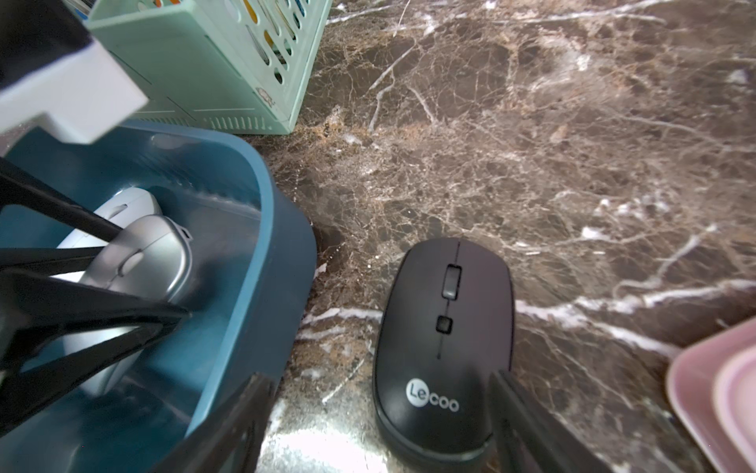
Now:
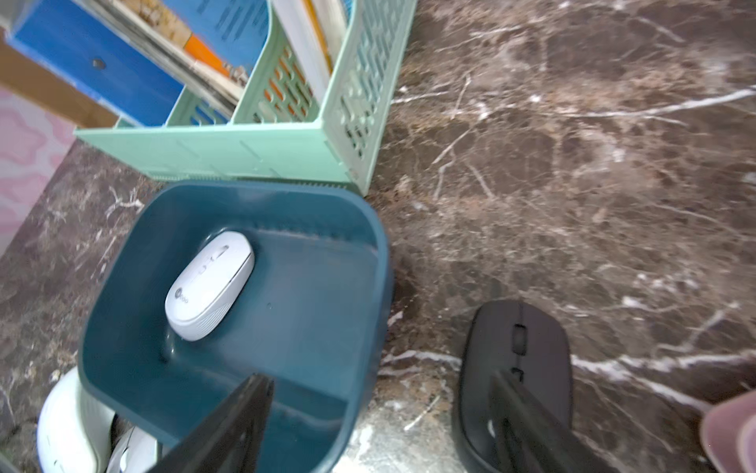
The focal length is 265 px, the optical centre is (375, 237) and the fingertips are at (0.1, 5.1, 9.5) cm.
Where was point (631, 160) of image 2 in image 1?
[598, 67]
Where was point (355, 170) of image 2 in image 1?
[268, 93]
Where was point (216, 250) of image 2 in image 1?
[110, 209]
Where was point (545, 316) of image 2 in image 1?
[488, 255]
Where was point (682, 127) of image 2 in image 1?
[658, 24]
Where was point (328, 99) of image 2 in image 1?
out of view
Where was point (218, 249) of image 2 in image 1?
[112, 208]
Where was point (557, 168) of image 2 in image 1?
[512, 83]
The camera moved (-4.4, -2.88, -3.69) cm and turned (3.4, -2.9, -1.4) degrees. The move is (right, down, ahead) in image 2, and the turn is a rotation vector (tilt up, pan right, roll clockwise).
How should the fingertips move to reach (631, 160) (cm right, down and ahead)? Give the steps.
Same point in image 1: (598, 67)
Lens distortion: small
With the camera's turn undone = (598, 67) rotated by (-3.4, 2.9, 1.4) degrees = (617, 87)
Shift in y = 87 - 160 = -73 px
Pixels from centre = 87 - 237 = -150 px
Depth = (focal length * move down - pixels from centre * move ahead) / shift = (265 * (-2.88) - (-150) * (-3.69)) / (-73) = (-763.2 - 553.5) / (-73) = -1316.7 / (-73) = 18.0 cm
Right of the camera: about 17.5 cm
Down from the camera: about -4.9 cm
From the fingertips = (right, down, depth) - fingertips = (17.5, -4.9, 18.0) - (0.1, 5.1, 9.5) = (17.4, -10.0, 8.5) cm
Between the fingers? no
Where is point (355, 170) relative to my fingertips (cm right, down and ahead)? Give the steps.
Same point in image 1: (268, 93)
Lens distortion: small
With the camera's turn undone = (268, 93) rotated by (-3.4, 2.9, 1.4) degrees = (289, 113)
Shift in x = 289 - 355 = -66 px
Pixels from centre = 289 - 375 = -86 px
Depth = (focal length * move right - pixels from centre * move ahead) / shift = (265 * (-4.4) - (-86) * (-3.69)) / (-66) = (-1166 - 317.34) / (-66) = -1483.34 / (-66) = 22.5 cm
Right of the camera: about -1.7 cm
Down from the camera: about -5.3 cm
From the fingertips = (right, down, depth) - fingertips = (-1.7, -5.3, 22.5) - (0.1, 5.1, 9.5) = (-1.8, -10.4, 13.0) cm
Between the fingers? no
